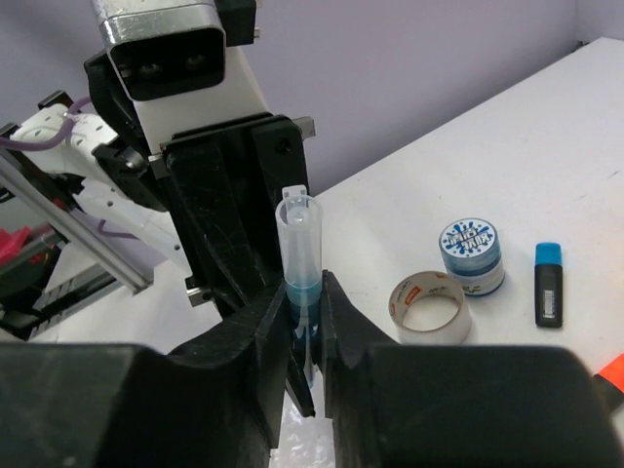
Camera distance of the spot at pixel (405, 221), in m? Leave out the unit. 0.590
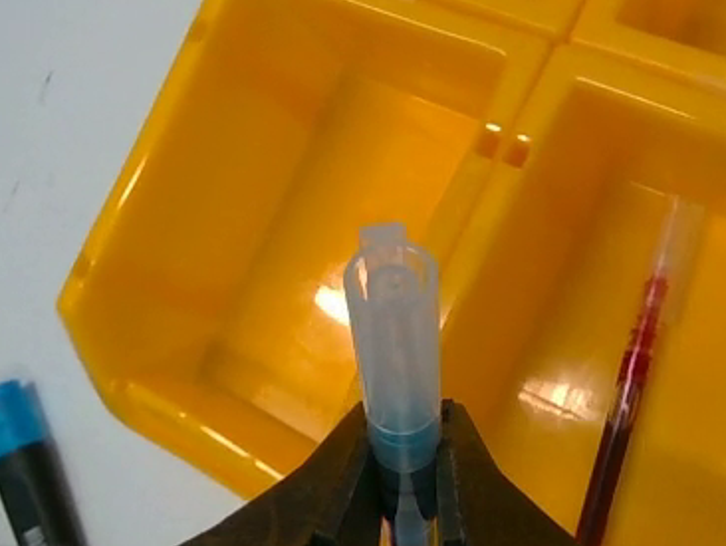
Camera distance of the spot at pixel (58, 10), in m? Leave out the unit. 0.408
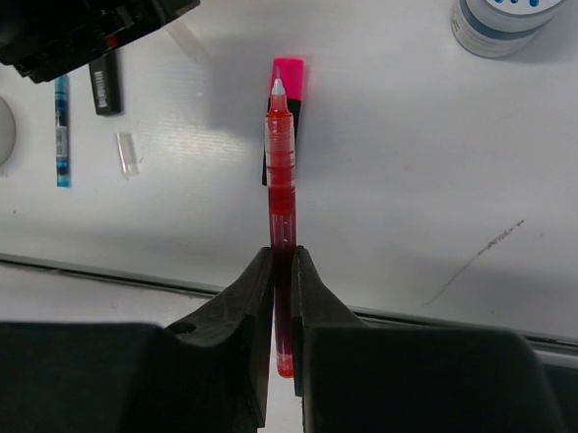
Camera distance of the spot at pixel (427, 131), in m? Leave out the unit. 0.300
